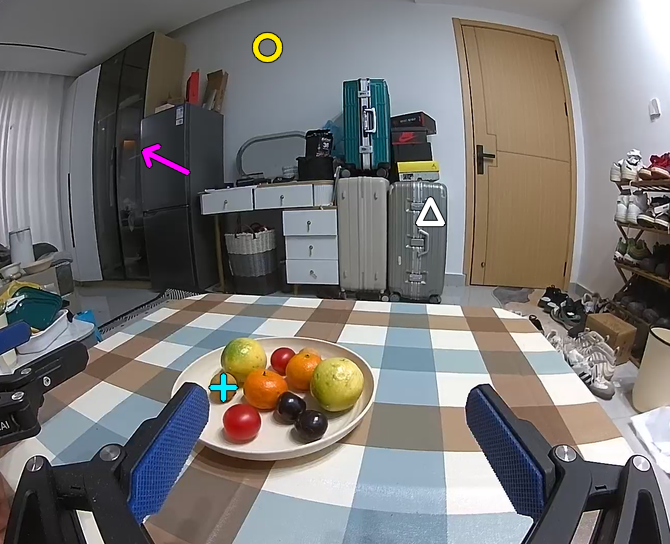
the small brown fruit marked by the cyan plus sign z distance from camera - 0.3 m.
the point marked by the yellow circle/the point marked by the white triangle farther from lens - The point marked by the yellow circle.
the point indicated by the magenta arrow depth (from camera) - 2.2 m.
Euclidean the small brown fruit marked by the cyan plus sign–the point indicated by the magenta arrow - 2.7 m.
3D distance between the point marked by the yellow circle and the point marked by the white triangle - 2.1 m.
